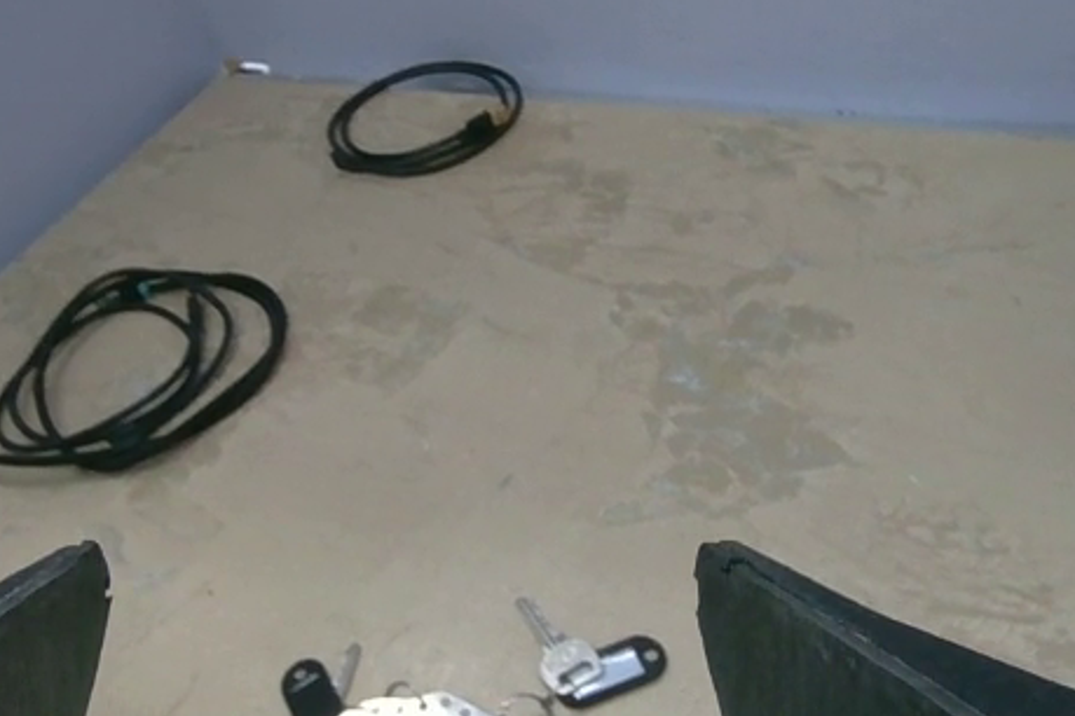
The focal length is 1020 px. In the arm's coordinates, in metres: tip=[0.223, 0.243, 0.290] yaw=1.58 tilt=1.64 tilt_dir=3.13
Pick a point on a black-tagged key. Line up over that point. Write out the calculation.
Black-tagged key: at (598, 668)
Spot straight below the gripper: below the picture
Gap right in the picture ≈ 0.004 m
Gap up in the picture ≈ 0.138 m
Picture right, in the arm's axes = (cos(yaw), sin(yaw)) = (cos(1.58), sin(1.58)) = (-0.009, 1.000)
Picture up, in the arm's axes = (-sin(yaw), cos(yaw)) = (-1.000, -0.009)
Move = gap right × picture right + gap up × picture up = 0.004 × (-0.009, 1.000) + 0.138 × (-1.000, -0.009) = (-0.138, 0.003) m
New position = tip + move = (0.223, 0.243) + (-0.138, 0.003) = (0.085, 0.246) m
Length of the move = √((-0.138)² + 0.003²) = 0.138 m
Already lined up (within 0.02 m)? 0.138 ≥ 0.02, so no
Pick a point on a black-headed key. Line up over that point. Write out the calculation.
Black-headed key: at (312, 693)
Spot straight below the gripper: below the picture
Gap right in the picture ≈ -0.122 m
Gap up in the picture ≈ 0.145 m
Picture right, in the arm's axes = (cos(yaw), sin(yaw)) = (cos(1.58), sin(1.58)) = (-0.009, 1.000)
Picture up, in the arm's axes = (-sin(yaw), cos(yaw)) = (-1.000, -0.009)
Move = gap right × picture right + gap up × picture up = -0.122 × (-0.009, 1.000) + 0.145 × (-1.000, -0.009) = (-0.144, -0.123) m
New position = tip + move = (0.223, 0.243) + (-0.144, -0.123) = (0.079, 0.120) m
Length of the move = √((-0.144)² + (-0.123)²) = 0.189 m
Already lined up (within 0.02 m)? 0.189 ≥ 0.02, so no
